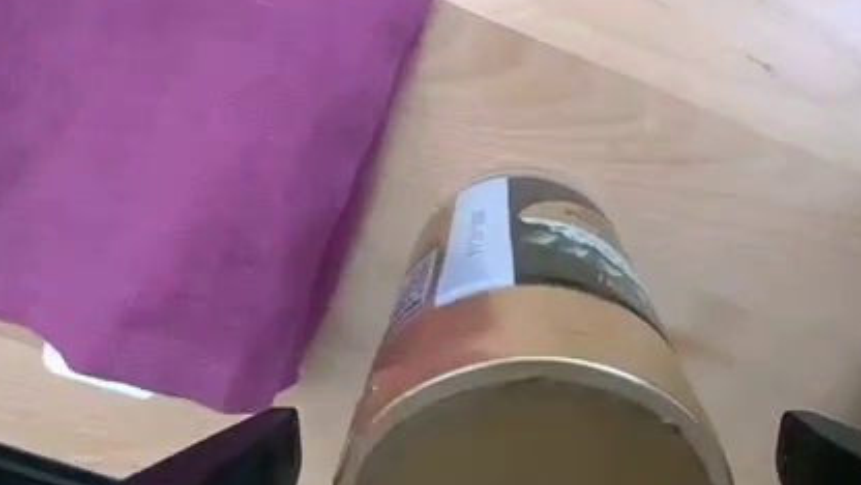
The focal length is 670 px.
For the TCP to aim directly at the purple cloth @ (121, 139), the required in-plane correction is 9.2 centimetres left and 4.0 centimetres up.
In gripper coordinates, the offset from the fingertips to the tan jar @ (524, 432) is 0.4 centimetres left, 1.0 centimetres up and 1.7 centimetres back.
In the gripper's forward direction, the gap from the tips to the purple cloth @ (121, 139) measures 6.2 centimetres.
